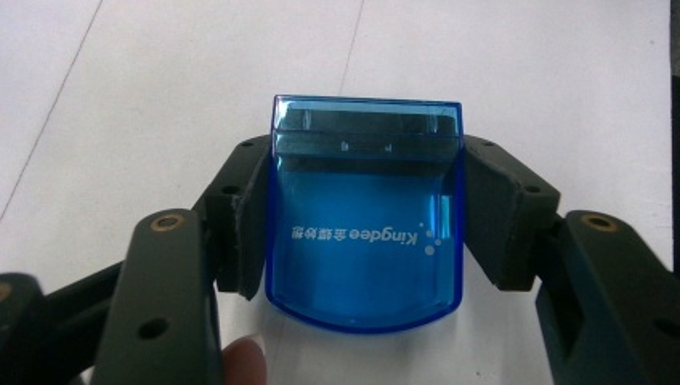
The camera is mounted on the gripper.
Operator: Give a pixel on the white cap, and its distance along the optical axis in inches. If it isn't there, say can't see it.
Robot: can't see it
